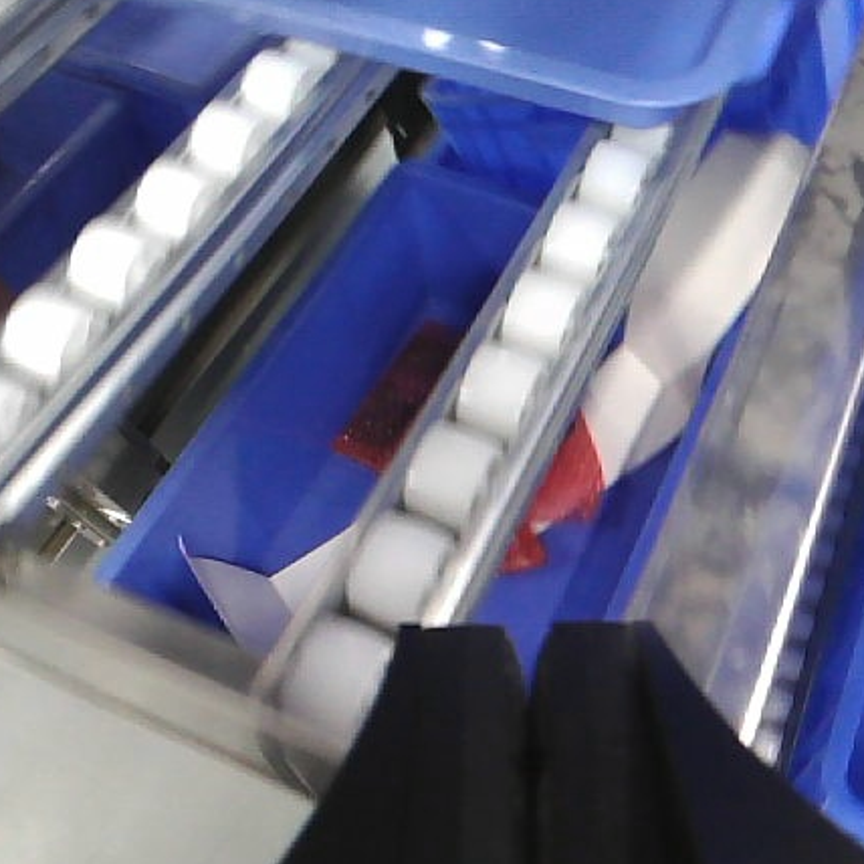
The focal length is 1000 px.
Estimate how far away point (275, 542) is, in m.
0.84
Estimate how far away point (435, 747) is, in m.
0.10
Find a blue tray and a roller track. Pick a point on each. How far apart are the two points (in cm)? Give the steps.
Blue tray: pixel (483, 19), depth ≈ 36.2 cm
Roller track: pixel (483, 394), depth ≈ 32.6 cm
Difference in the image plane ≈ 13.6 cm
Depth difference = 36.2 - 32.6 = 3.6 cm
Total distance = √(difference in the image plane² + depth difference²) = √(13.6² + 3.6²) = 14.1 cm
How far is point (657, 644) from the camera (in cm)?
11.5
